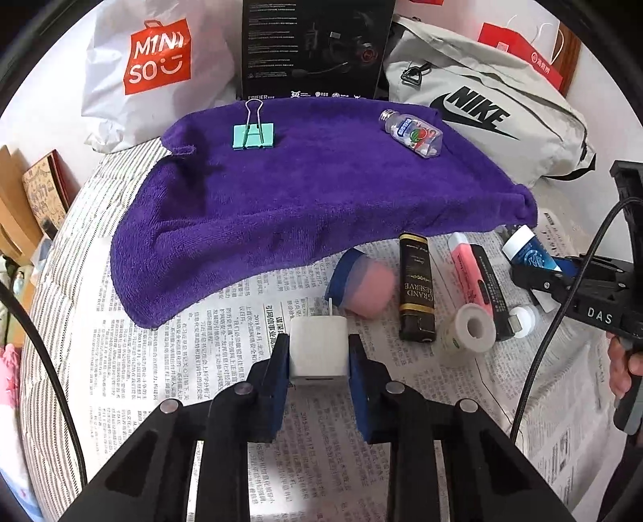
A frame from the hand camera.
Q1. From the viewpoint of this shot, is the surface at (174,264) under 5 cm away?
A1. no

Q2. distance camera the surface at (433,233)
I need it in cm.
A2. That's 17.6 cm.

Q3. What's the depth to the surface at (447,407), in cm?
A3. 6.7 cm, roughly.

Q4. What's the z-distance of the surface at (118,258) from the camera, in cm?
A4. 10.3 cm from the camera.

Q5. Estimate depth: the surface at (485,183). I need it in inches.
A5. Looks like 8.7 in.

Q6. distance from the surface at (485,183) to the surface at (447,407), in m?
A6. Roughly 0.265 m in a straight line.

